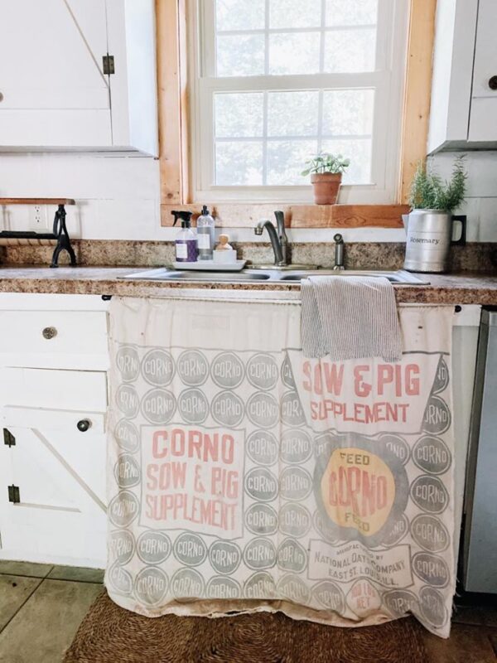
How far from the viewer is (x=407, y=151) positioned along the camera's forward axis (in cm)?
173

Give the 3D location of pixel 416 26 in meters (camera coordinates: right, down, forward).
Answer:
(0.62, -1.13, 1.66)

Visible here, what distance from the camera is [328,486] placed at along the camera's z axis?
1.26m

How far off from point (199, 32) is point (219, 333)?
142 centimetres

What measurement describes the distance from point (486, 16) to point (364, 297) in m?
0.98

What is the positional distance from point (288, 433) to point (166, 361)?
40 centimetres

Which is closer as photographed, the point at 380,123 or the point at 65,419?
the point at 65,419

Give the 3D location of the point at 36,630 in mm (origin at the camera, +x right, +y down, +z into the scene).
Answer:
(-608, 854, 1281)

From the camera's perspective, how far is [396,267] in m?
1.79

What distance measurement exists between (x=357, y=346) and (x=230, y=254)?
773 millimetres

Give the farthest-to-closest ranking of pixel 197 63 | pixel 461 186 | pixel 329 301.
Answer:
pixel 197 63 > pixel 461 186 > pixel 329 301

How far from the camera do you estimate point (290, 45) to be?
1859mm

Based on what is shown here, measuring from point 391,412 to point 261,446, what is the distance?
37 cm

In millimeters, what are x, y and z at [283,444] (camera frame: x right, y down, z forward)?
(99, 319, 1262)

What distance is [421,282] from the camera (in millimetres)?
1274

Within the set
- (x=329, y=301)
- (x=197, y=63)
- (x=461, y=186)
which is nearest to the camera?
(x=329, y=301)

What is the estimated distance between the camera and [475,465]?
124cm

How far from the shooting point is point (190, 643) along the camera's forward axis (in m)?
1.24

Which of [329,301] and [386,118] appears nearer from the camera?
[329,301]

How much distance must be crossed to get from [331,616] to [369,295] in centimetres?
93

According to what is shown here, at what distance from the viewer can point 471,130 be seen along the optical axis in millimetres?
1431

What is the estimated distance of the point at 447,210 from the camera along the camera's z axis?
154cm
